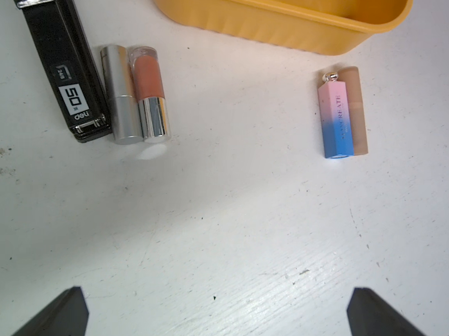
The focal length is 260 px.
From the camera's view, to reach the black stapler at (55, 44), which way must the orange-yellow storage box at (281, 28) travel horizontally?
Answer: left
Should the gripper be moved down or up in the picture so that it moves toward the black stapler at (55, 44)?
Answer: up
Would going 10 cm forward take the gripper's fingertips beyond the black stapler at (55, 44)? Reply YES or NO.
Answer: NO.
